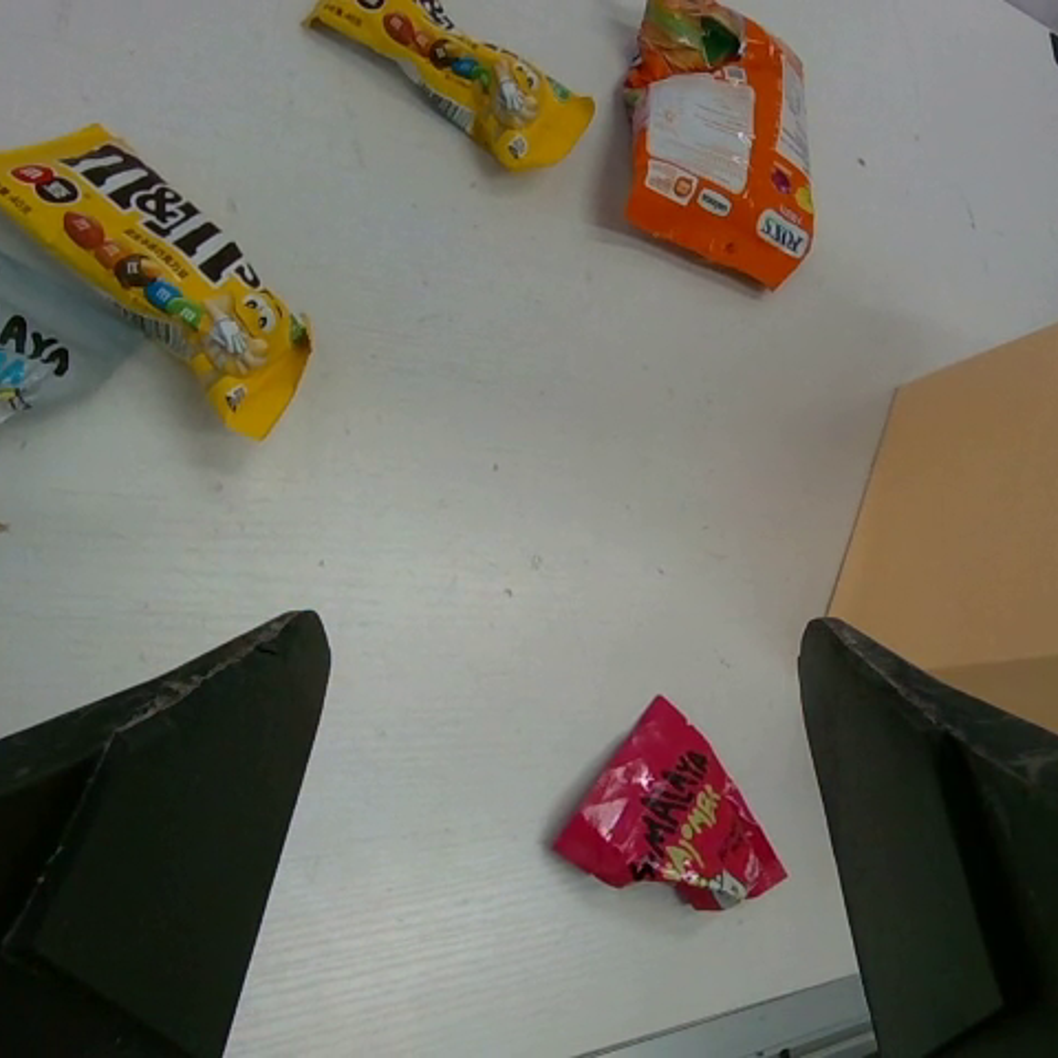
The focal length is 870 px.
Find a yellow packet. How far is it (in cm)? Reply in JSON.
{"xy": [80, 192], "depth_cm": 29.1}
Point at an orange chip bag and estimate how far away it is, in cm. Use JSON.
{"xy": [721, 186], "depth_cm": 44.6}
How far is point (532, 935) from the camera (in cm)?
34.8
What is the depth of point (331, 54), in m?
0.384
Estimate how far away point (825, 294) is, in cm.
52.1
